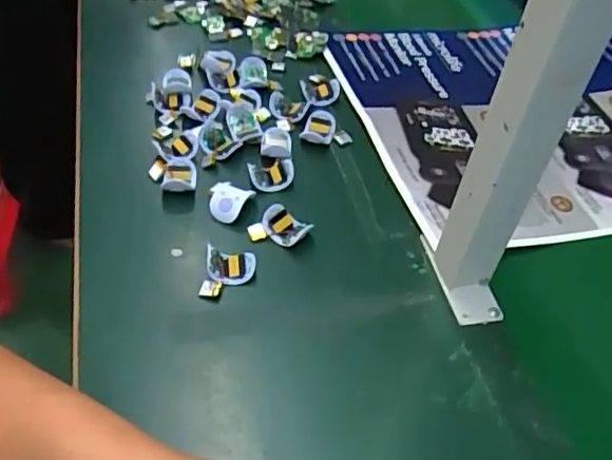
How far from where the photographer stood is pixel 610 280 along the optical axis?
586 mm

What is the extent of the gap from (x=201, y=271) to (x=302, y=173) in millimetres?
157

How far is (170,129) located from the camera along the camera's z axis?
2.151 feet

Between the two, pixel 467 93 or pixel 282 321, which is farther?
pixel 467 93

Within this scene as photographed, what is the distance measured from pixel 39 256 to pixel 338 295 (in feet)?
3.642

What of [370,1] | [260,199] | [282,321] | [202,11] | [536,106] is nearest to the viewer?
[536,106]

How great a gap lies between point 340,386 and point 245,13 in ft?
1.751

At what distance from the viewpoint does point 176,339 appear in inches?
19.40

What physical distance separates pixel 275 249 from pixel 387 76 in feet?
1.031

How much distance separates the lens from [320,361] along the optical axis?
477 millimetres

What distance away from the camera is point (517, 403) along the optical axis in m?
0.472

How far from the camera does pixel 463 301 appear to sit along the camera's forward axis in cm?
52.5

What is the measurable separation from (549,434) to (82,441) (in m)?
0.321

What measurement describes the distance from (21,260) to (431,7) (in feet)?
3.386

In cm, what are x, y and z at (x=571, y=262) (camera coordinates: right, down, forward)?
(24.9, 3.0, 59.0)

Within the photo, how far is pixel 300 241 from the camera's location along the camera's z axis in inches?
21.95

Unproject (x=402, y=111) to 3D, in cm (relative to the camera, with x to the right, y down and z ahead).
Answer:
(10.8, -13.3, 70.3)

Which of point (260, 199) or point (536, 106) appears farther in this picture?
point (260, 199)

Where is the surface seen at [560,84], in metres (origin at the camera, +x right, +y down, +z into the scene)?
(0.151, -0.086, 0.372)

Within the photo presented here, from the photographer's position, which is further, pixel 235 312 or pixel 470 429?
pixel 235 312

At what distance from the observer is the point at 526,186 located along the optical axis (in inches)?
17.16

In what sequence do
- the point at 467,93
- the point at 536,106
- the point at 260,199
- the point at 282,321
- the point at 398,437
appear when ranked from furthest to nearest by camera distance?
1. the point at 467,93
2. the point at 260,199
3. the point at 282,321
4. the point at 398,437
5. the point at 536,106

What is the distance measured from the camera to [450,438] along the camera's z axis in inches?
17.73
